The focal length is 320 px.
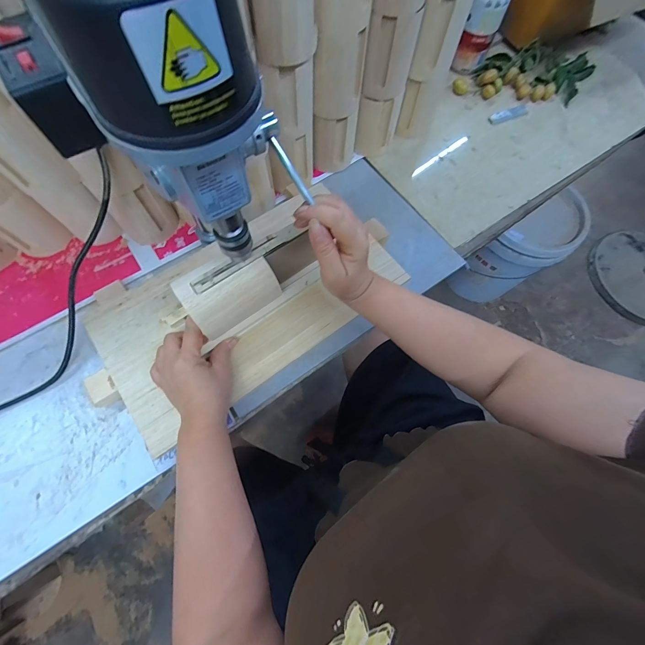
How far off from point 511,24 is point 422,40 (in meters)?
0.363

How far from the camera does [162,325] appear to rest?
0.408 m

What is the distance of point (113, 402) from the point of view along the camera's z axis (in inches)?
15.87

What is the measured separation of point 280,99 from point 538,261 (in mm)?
842

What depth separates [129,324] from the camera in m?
0.410

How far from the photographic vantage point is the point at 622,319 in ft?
3.979

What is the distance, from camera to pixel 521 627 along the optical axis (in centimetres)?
13.3

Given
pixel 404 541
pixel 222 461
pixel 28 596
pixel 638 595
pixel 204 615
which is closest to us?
pixel 638 595

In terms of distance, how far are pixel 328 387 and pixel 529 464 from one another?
88.1cm

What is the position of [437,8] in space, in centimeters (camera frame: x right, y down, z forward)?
(14.6, -39.9, 40.4)

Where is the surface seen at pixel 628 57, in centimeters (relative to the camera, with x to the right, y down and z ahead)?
(63.9, -55.3, 66.2)

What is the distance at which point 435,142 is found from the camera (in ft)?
1.907

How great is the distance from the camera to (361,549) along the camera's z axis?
20.8 cm

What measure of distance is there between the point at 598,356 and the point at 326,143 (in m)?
1.270

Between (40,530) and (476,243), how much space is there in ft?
2.273

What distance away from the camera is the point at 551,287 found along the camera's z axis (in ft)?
4.103

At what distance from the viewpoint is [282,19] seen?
31.0 centimetres

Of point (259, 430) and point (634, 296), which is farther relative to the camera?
point (634, 296)

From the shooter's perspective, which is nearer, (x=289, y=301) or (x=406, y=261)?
(x=289, y=301)

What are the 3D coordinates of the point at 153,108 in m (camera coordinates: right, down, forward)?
(-0.080, -0.101, 0.150)

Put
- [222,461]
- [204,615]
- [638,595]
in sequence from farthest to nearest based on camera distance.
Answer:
[222,461]
[204,615]
[638,595]

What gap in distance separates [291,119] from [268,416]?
86.8 cm

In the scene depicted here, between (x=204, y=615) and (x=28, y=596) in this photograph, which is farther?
(x=28, y=596)
